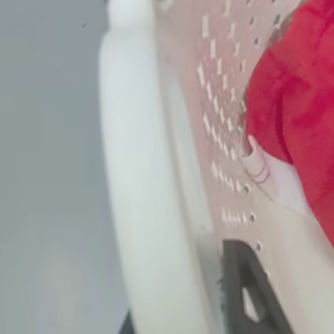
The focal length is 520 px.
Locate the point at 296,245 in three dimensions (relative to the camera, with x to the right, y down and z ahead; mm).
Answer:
(47, 28, 182)

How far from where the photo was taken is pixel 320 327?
182 mm

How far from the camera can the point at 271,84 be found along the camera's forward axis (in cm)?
17.2

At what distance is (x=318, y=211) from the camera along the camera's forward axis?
0.174 meters

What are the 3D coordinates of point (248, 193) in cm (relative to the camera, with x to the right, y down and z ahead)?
(2.9, 0.9, 17.9)

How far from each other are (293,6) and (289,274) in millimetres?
94

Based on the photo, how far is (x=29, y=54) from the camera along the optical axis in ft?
1.519

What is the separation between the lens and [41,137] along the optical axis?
457 mm

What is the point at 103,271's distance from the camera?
44.3 cm

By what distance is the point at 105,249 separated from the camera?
17.48 inches

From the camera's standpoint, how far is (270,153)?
7.07 inches

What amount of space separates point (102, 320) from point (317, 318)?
288 mm

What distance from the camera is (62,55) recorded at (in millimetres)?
460

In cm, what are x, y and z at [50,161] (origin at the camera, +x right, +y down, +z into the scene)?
(-10.1, -0.5, 45.5)
